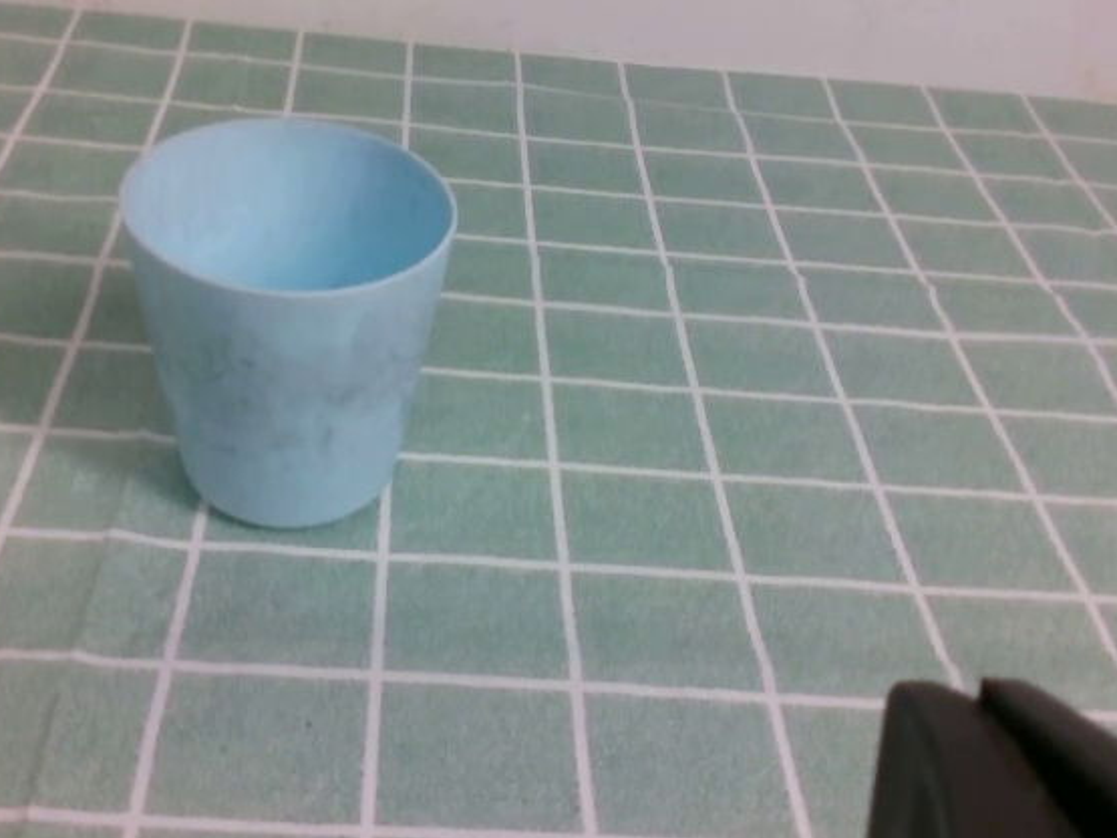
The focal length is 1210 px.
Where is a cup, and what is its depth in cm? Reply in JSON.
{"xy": [290, 317], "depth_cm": 27.0}
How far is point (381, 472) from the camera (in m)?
0.334
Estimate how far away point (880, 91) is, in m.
0.607
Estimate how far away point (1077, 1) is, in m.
0.596
